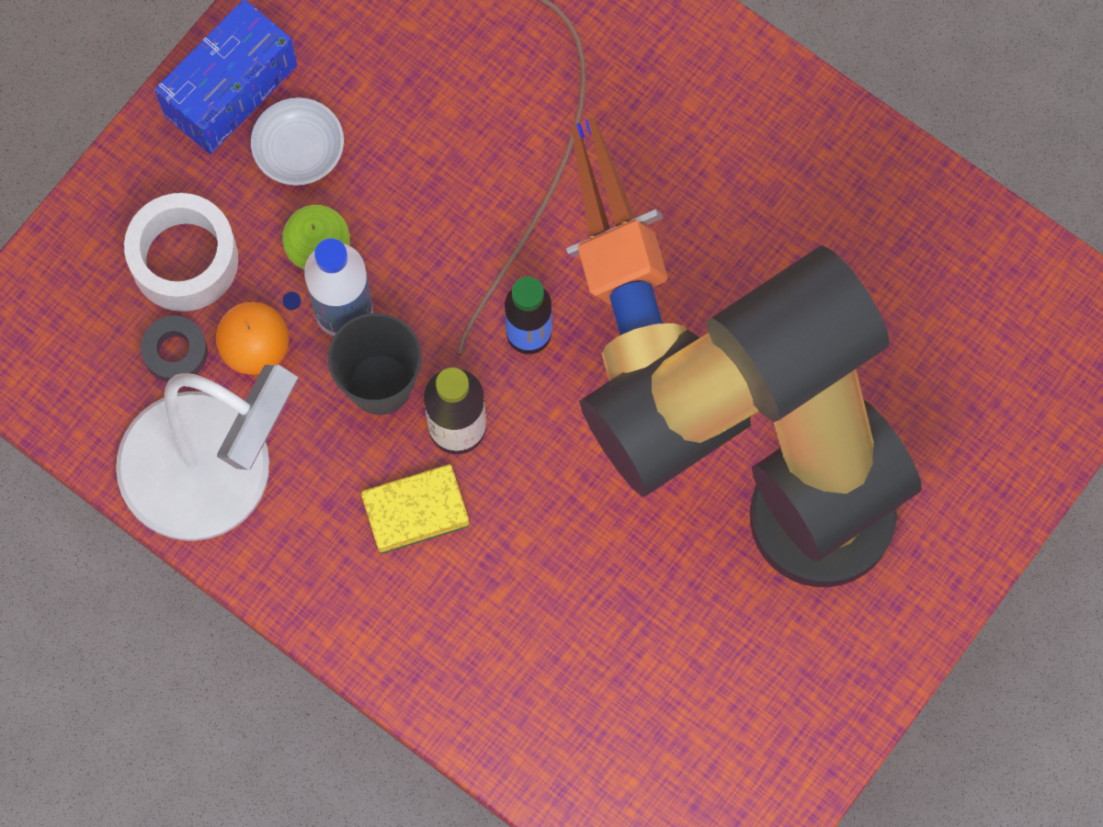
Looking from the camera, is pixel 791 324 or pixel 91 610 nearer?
pixel 791 324

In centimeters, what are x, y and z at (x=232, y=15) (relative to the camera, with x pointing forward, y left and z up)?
(283.8, 31.4, 39.2)

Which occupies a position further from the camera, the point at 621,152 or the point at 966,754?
the point at 966,754

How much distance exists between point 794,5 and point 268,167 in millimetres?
1001

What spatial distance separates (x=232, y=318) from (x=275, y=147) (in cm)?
20.6

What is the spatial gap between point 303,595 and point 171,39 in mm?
1097

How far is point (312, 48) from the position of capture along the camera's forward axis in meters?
2.91

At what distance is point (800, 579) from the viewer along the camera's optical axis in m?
2.74

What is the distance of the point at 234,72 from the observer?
2.82 metres

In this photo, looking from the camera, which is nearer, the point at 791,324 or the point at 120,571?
the point at 791,324

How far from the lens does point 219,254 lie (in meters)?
2.80

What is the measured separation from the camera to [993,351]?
2.82 m

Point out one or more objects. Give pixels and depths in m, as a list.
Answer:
- bottle (336, 285): 2.694 m

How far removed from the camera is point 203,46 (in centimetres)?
282.9

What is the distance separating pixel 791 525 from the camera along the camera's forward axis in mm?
2626

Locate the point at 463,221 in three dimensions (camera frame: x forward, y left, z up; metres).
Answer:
(2.857, 0.087, 0.190)

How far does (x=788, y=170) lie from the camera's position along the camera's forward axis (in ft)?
9.42

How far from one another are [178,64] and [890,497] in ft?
2.70
